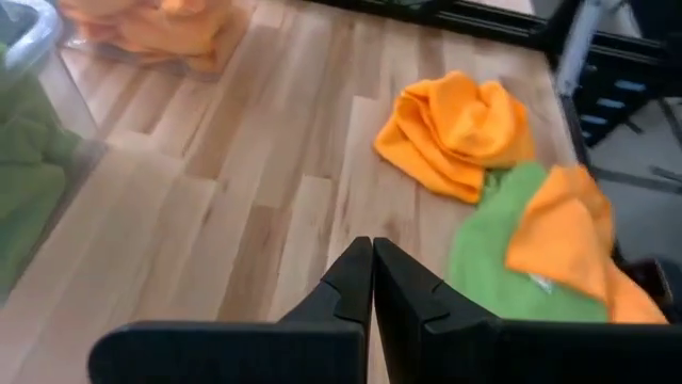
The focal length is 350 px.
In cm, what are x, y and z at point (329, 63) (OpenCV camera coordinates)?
(-2.0, -19.3, 50.5)

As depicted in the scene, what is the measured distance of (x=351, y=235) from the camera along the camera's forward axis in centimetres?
36.6

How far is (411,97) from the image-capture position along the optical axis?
44.0 cm

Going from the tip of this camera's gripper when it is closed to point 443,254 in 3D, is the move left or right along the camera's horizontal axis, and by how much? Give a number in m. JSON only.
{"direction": "right", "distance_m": 0.098}

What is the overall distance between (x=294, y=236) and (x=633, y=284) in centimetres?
33.5

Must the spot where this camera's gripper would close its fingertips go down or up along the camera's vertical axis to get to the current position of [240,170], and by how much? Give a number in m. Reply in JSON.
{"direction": "up", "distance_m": 0.047}

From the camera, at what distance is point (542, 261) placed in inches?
12.67

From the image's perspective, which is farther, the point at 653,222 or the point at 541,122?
the point at 653,222

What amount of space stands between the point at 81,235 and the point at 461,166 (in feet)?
1.338

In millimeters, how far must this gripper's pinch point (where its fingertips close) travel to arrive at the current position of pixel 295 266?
243

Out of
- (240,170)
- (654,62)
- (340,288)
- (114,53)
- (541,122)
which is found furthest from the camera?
(654,62)

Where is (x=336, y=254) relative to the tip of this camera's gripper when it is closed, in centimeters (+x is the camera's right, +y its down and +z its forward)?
(-1.7, 4.1, 24.3)

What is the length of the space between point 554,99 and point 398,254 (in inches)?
22.53

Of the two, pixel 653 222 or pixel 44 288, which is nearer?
pixel 44 288

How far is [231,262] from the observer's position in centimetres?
33.3

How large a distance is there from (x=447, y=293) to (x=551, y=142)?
1.661ft

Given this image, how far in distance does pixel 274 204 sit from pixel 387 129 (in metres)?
0.168

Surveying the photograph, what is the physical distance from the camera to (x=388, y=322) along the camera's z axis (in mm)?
82

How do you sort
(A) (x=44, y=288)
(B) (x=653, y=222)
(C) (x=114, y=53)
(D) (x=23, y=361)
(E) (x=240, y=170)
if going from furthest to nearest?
1. (B) (x=653, y=222)
2. (C) (x=114, y=53)
3. (E) (x=240, y=170)
4. (A) (x=44, y=288)
5. (D) (x=23, y=361)

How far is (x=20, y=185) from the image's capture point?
280mm

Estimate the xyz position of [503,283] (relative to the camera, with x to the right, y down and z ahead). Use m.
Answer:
(0.149, 0.082, 0.320)

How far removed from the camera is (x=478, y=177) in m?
0.408

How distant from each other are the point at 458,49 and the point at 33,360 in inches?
25.38

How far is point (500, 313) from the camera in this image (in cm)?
30.9

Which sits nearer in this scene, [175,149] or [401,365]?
[401,365]

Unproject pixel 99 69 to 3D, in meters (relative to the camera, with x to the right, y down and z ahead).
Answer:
(-0.311, -0.159, 0.436)

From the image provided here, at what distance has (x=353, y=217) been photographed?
378 mm
